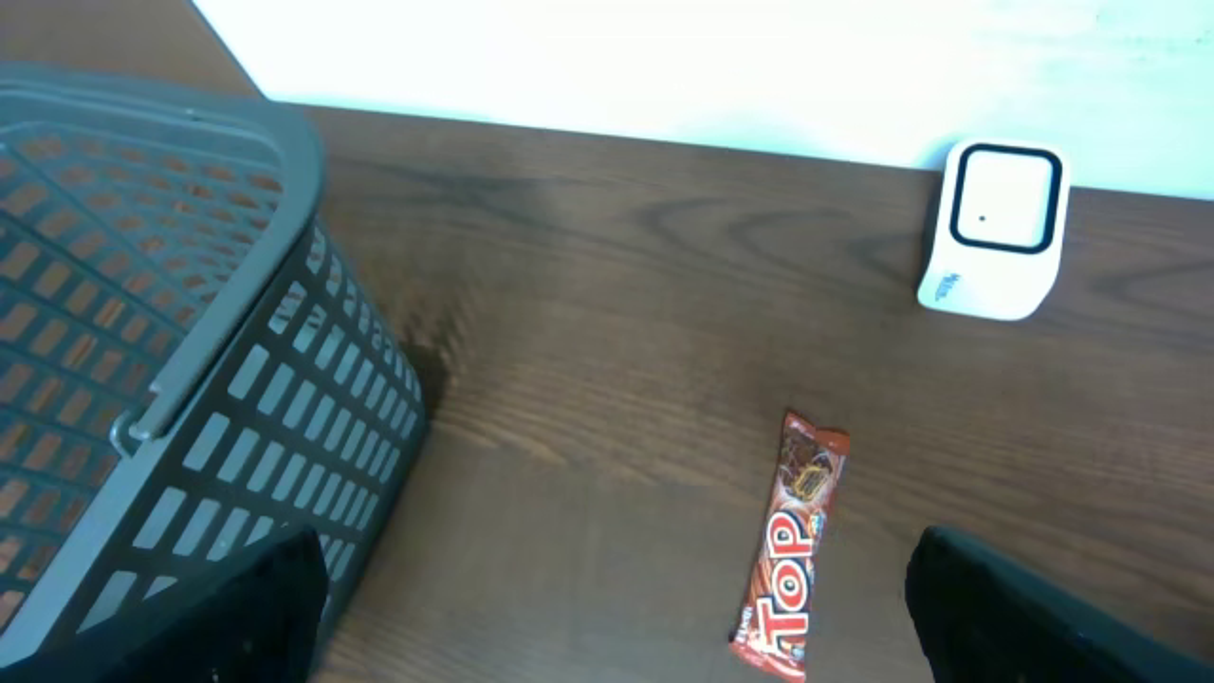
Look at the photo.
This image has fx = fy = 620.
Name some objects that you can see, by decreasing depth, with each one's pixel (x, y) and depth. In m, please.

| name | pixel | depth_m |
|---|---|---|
| white plastic device | [996, 247] | 0.464 |
| red snack bar | [771, 634] | 0.411 |
| gray plastic basket | [192, 369] | 0.246 |

